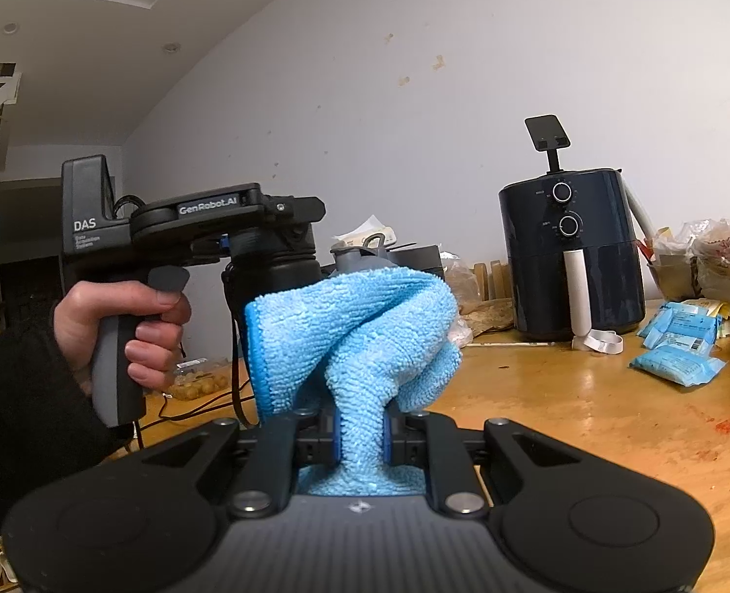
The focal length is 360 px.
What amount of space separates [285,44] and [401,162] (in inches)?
33.50

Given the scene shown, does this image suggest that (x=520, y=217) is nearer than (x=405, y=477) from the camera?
No

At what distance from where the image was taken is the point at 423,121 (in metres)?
1.08

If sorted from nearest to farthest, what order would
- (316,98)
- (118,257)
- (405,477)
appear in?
(405,477), (118,257), (316,98)

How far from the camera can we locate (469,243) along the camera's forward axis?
1.07 meters

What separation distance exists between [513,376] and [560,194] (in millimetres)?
307

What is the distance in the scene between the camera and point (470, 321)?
2.699 ft

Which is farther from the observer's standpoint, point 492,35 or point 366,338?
point 492,35

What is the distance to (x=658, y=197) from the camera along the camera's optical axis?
73.9 cm

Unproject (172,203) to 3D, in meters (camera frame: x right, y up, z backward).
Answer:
(-0.113, 0.056, -0.190)

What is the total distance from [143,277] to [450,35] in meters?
1.22

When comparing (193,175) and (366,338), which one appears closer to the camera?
(366,338)

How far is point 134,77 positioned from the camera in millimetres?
1567

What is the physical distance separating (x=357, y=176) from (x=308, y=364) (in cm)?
122.3

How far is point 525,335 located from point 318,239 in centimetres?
92.1

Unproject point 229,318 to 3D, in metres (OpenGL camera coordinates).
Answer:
(-0.675, -0.106, -1.726)

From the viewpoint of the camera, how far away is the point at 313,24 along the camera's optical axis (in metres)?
1.23

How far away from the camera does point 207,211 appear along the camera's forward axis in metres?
0.20

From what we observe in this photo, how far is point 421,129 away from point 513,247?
65.4cm

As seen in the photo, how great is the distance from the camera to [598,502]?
47 millimetres

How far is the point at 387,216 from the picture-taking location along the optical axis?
3.966 feet

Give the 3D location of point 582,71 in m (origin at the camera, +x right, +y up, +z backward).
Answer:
(0.647, 0.672, -0.780)

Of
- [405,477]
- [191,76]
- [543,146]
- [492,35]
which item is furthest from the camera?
[191,76]
